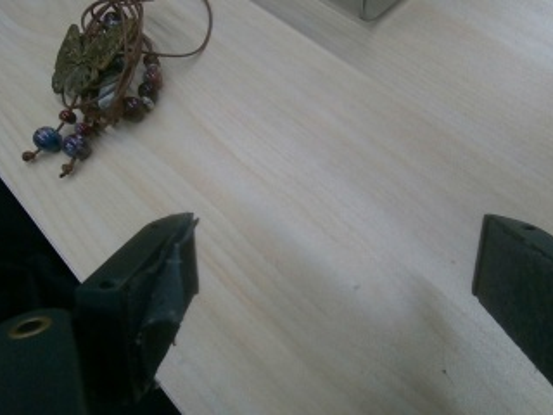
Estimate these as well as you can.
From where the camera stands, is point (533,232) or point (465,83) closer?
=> Point (533,232).
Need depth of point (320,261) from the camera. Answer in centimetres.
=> 12.9 cm.
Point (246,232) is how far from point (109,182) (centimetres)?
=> 6.0 cm.
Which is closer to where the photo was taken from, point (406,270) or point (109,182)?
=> Point (406,270).
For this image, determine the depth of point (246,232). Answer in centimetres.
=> 13.7 cm.
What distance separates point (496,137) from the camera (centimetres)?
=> 14.0 cm.
